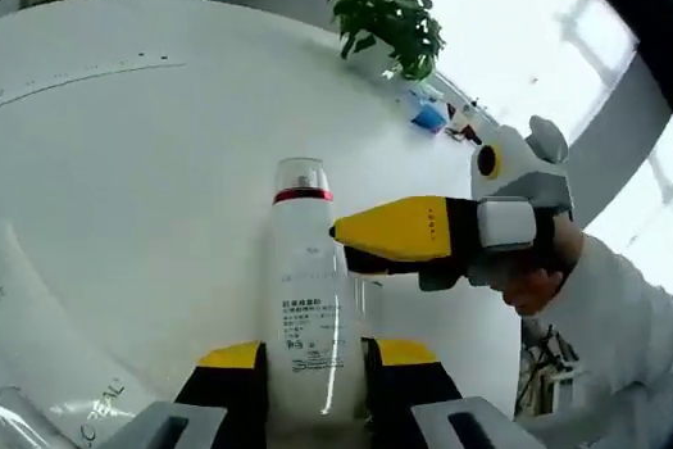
**Question:** For a two-finger grasp, how wide is the white bottle at (314, 339)? (Unit: cm)
**Answer:** 3.4 centimetres

**Question:** Give me the range from the camera to the white bottle at (314, 339). (Unit: cm)
**Answer:** 9.1 centimetres

**Question:** What's the camera depth reading for the potted plant at (382, 27)? (Unit: cm)
**Answer:** 58.6 centimetres

